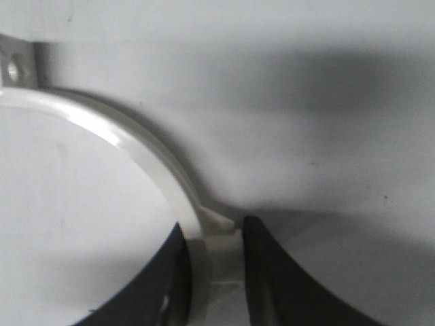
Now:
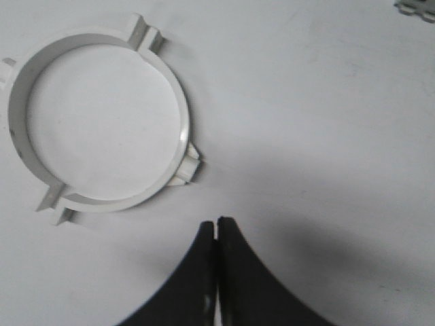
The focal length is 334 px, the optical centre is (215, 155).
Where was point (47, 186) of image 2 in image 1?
out of view
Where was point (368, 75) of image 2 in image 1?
out of view
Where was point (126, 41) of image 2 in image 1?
out of view
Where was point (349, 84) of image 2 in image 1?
out of view
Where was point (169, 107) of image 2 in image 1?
out of view
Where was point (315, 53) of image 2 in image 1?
out of view
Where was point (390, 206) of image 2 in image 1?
out of view
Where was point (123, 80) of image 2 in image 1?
out of view
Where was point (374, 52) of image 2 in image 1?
out of view
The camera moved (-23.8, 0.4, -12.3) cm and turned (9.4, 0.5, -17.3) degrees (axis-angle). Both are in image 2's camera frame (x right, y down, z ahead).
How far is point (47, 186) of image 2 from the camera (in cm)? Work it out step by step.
In image 1: out of view, so can't triangulate
Estimated depth ≈ 22.8 cm
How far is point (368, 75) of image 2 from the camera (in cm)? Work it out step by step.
In image 1: out of view, so can't triangulate
Estimated depth ≈ 24.3 cm
